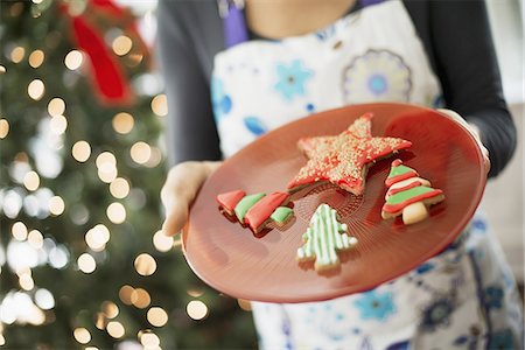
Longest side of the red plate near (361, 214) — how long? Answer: Approx. 0.311 m
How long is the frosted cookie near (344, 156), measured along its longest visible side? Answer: Approx. 0.137 m
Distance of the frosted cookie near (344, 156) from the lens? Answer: Approx. 1.073 m
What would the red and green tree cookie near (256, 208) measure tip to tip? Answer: Approx. 0.080 m
